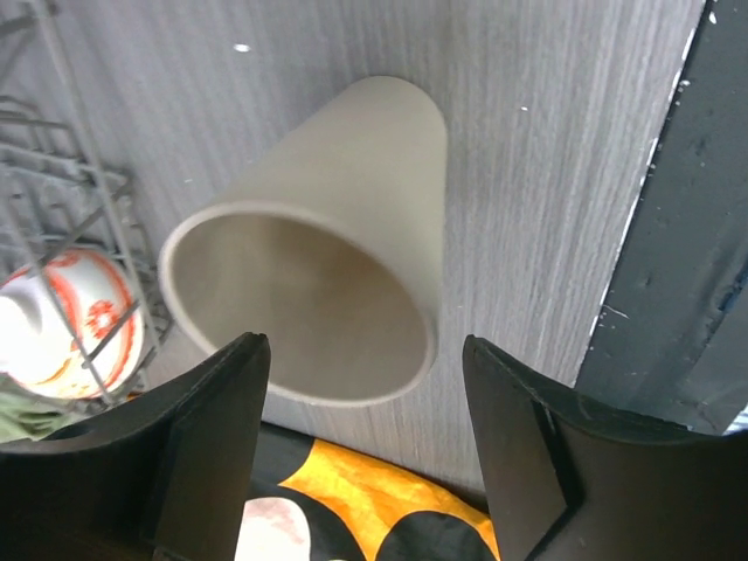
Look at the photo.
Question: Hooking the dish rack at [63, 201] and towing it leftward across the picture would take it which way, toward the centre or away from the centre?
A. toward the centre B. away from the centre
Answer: B

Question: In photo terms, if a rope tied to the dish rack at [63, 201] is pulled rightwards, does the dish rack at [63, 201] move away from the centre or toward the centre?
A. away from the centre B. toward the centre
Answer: B

